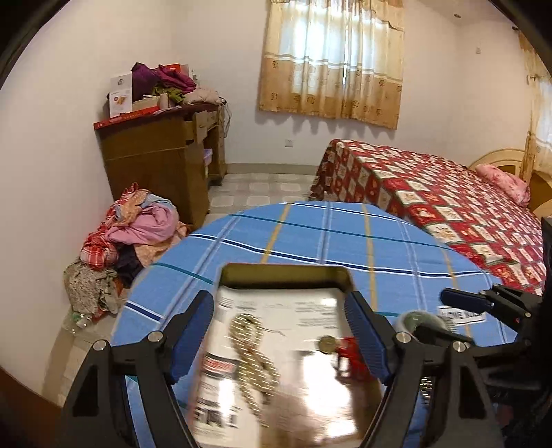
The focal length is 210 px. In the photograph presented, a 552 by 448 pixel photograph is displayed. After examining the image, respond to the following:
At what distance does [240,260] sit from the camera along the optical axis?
0.959 feet

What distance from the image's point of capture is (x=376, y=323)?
0.08 metres

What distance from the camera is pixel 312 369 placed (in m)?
0.18

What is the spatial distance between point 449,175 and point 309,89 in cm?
145.7

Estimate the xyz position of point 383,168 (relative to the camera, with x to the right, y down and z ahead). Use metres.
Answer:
(0.435, -0.287, 0.769)

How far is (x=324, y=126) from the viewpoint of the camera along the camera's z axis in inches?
76.17

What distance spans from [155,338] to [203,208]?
1400 mm

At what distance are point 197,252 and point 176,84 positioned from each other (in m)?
1.36

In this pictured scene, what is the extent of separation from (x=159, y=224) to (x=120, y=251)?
26.2 centimetres

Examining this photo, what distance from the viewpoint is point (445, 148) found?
192.0cm

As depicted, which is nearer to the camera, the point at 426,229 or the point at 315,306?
the point at 315,306

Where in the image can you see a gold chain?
[254,355]

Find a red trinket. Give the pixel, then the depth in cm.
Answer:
[350, 348], 18.5 cm

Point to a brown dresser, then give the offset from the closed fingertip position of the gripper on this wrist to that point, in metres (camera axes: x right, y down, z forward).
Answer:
[162, 155], offset (-0.606, -0.465, 0.802)

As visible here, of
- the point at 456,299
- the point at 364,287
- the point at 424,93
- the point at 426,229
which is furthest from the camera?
the point at 424,93

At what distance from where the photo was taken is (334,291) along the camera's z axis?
25.6cm

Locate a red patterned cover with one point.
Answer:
(449, 207)

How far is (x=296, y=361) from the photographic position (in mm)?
185

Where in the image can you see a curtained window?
(331, 59)

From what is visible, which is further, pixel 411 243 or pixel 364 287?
pixel 411 243

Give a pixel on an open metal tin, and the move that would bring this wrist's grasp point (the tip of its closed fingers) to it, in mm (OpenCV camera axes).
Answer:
[286, 276], offset (10, 10, 116)

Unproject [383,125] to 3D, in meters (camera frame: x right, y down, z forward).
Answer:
(1.112, -1.190, 1.835)

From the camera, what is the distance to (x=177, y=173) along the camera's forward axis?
1.01 m
